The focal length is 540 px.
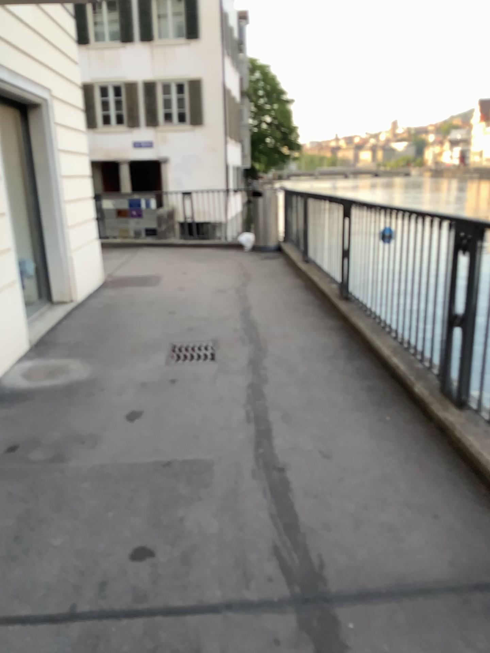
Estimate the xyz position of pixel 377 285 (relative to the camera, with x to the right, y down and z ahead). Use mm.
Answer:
(1056, -312, 4320)

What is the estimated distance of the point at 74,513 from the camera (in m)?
2.31

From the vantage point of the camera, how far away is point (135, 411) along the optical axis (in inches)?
131

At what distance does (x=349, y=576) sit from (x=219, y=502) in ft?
2.21

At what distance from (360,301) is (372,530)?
2974mm

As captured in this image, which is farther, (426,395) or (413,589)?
(426,395)

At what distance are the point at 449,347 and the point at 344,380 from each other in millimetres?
854

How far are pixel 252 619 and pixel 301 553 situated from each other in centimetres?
36

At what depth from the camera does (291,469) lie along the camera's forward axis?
2.60 m

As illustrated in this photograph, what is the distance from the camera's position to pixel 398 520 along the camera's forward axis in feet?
7.22

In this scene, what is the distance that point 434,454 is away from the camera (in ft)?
8.82

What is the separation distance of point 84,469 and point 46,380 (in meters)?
1.38

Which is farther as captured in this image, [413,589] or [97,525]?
[97,525]

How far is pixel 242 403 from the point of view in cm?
338

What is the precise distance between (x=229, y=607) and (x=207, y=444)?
3.76 ft

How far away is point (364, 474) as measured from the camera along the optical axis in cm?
254

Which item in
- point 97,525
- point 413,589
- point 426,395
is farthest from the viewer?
point 426,395

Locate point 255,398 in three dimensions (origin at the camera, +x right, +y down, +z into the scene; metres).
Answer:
(0.06, 0.47, 3.45)

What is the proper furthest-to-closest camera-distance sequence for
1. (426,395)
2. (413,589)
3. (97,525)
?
1. (426,395)
2. (97,525)
3. (413,589)

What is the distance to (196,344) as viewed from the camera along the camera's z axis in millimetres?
4621

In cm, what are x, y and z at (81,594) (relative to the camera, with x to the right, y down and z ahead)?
(-57, 93, 186)

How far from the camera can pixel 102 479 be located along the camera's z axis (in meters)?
2.56
